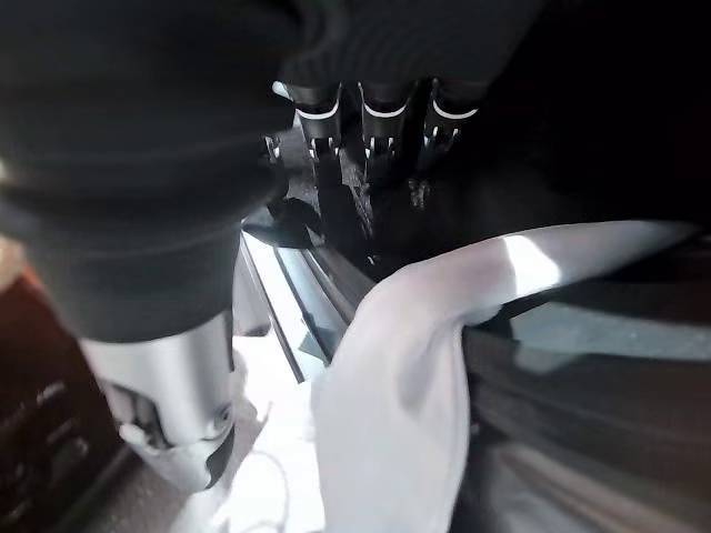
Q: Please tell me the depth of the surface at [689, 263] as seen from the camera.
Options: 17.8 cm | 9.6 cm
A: 9.6 cm
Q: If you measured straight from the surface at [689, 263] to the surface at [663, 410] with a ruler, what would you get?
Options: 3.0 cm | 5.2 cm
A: 5.2 cm
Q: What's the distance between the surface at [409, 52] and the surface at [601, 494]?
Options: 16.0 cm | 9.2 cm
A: 9.2 cm
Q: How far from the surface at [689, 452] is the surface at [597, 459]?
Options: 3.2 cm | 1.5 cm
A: 1.5 cm
